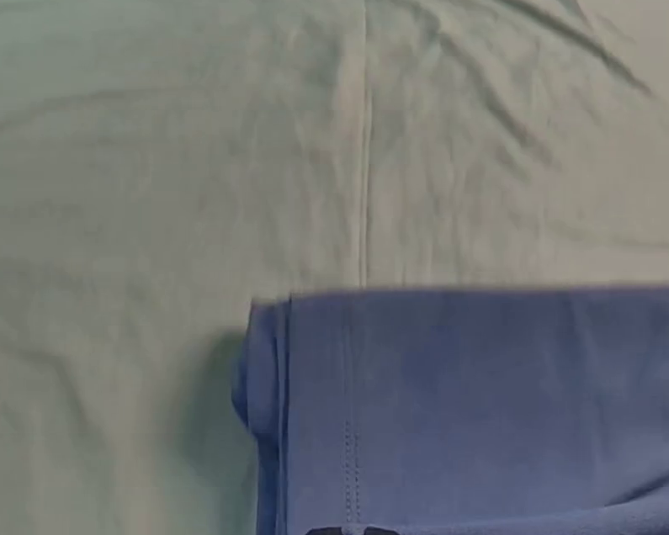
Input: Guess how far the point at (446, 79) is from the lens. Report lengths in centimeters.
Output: 26.8 cm
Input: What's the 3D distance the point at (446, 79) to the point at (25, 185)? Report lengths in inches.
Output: 9.5 in
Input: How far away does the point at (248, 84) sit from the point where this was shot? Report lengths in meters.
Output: 0.259 m
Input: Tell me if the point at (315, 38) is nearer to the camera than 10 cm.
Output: no
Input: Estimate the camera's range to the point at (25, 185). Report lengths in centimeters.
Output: 21.6 cm
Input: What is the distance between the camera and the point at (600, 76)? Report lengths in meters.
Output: 0.292 m
